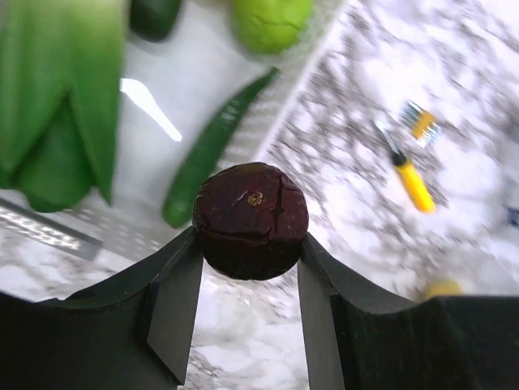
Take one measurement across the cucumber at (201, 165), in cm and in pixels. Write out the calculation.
Physical size ≈ 14.1 cm
Endpoints: (167, 222), (251, 83)
Size in pixels = √((251 - 167)² + (222 - 83)²) = 162 px
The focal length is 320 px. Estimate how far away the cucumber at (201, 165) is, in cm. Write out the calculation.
Depth = focal length × physical size / size in pixels = 320 × 14.1 / 162 = 27.9 cm
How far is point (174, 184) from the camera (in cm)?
26.4
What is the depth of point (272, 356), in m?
0.368
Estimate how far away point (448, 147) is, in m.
0.427
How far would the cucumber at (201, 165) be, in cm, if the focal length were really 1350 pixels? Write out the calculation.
Depth = focal length × physical size / size in pixels = 1350 × 14.1 / 162 = 117.5 cm
